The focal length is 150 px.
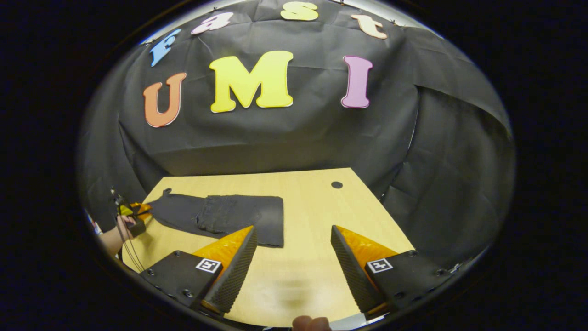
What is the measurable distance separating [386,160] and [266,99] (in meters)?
0.770

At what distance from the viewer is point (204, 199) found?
49.4 cm

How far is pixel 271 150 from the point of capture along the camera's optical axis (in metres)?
0.671

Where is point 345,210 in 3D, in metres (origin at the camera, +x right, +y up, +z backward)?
(0.190, -0.176, -0.513)

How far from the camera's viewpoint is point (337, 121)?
0.636 meters

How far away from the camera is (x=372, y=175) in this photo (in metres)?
0.829

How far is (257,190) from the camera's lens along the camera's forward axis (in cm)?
62.2

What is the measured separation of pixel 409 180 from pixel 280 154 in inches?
33.78

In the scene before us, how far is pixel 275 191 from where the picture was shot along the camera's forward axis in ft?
2.043

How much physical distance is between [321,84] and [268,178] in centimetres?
55.0

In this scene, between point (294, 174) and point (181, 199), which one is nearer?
point (181, 199)

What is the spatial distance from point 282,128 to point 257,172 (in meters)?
0.284

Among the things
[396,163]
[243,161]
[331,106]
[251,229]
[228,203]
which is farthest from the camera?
[396,163]

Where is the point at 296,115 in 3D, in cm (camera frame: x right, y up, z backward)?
(0.8, 26.0, -58.9)

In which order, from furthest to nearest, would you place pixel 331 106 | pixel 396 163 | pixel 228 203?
1. pixel 396 163
2. pixel 331 106
3. pixel 228 203

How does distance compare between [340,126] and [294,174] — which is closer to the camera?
[340,126]

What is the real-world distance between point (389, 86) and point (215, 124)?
90.2cm

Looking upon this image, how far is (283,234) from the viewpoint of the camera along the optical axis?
410 millimetres

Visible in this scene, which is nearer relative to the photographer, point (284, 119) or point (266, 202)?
point (266, 202)

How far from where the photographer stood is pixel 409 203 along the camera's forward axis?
0.780 meters

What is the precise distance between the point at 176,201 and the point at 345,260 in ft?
2.292

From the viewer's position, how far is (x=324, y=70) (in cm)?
49.1

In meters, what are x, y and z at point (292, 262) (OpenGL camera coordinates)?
(-0.005, -0.287, -0.329)
